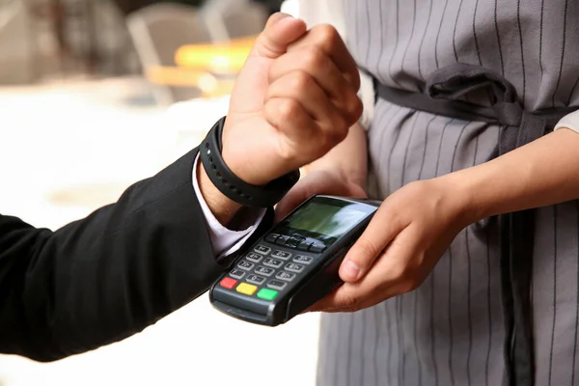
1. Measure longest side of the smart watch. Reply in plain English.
Best guess, 0.075 m.
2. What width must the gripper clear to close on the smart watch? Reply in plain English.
I'd put it at 0.017 m.
